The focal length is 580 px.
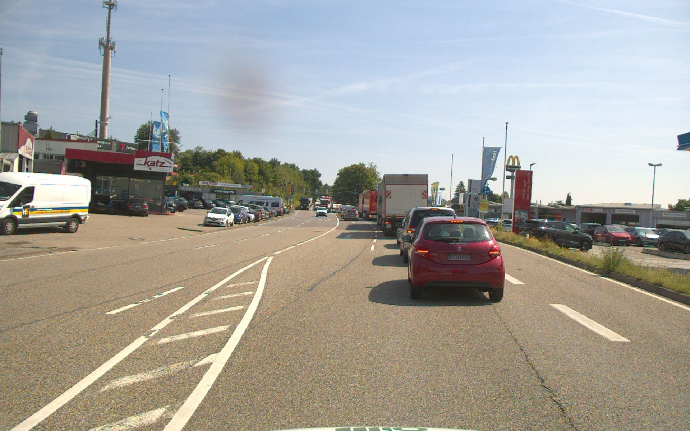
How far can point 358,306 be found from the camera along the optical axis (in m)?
9.70

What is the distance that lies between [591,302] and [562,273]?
5454 millimetres

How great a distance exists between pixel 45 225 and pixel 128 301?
1822 centimetres

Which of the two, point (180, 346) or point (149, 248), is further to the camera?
point (149, 248)

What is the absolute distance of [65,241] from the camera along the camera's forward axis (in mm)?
23804

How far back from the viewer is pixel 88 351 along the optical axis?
6384mm

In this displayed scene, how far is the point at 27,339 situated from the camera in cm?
685

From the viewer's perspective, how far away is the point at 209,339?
275 inches

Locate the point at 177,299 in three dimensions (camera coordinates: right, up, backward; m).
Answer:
(-3.02, -1.46, -10.13)

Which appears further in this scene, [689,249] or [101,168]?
[101,168]

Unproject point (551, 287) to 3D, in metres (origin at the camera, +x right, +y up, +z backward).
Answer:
(4.36, -1.56, -12.62)

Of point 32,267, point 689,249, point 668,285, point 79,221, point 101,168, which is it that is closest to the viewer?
point 668,285

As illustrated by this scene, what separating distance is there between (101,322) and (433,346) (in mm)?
4604

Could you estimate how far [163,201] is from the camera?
174ft

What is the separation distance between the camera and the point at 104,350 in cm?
649

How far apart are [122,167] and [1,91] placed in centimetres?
2408

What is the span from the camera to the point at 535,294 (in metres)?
11.3

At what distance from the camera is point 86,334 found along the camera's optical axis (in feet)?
23.6

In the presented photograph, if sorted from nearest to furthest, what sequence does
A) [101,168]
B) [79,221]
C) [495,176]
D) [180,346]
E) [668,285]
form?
[180,346], [668,285], [79,221], [495,176], [101,168]

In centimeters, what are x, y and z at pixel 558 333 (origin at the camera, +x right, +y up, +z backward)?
(274, -153, -765)

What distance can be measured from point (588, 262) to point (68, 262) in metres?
15.6

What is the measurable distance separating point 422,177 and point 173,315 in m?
27.0
